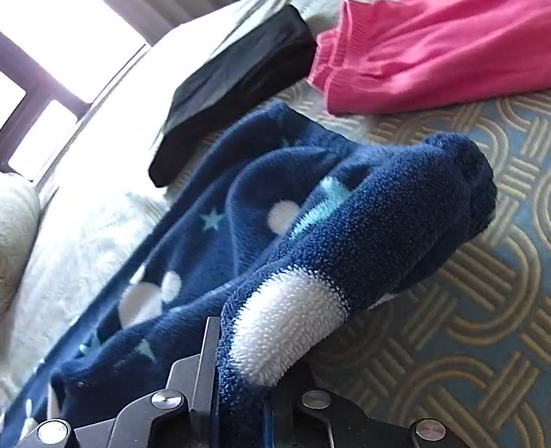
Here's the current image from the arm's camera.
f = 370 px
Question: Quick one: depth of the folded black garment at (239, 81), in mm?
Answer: 422 mm

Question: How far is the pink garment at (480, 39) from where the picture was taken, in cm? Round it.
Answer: 21 cm

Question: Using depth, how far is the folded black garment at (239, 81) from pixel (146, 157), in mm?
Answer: 252 mm

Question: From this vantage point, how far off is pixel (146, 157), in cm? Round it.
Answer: 59 cm

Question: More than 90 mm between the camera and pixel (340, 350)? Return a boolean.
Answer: True

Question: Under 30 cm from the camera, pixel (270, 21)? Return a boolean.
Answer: False

